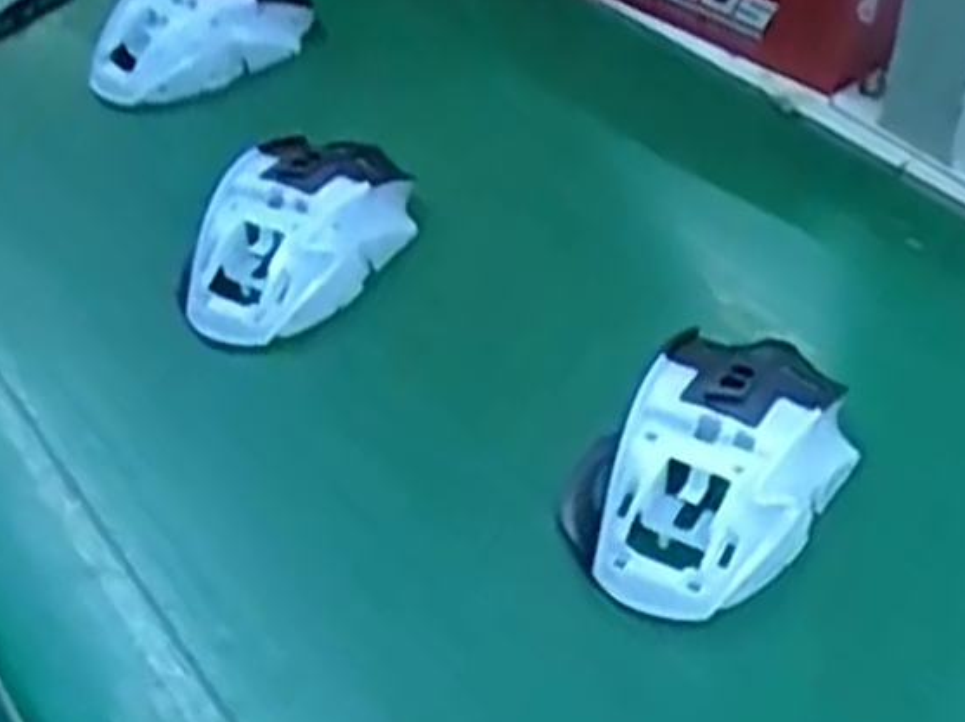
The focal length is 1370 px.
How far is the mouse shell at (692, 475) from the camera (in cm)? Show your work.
Opposite edges: (797, 348), (619, 605)
Physical size: about 9.7 cm
Size in pixels = sqrt((797 - 619)^2 + (605 - 348)^2) = 313 px
Distance from the camera = focal length * physical size / size in pixels = 1370 * 9.7 / 313 = 42.5 cm
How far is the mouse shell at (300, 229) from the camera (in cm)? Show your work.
Opposite edges: (196, 236), (416, 236)
Physical size: about 8.4 cm
Size in pixels = 416 - 196 = 220 px
Distance from the camera = focal length * physical size / size in pixels = 1370 * 8.4 / 220 = 52.3 cm
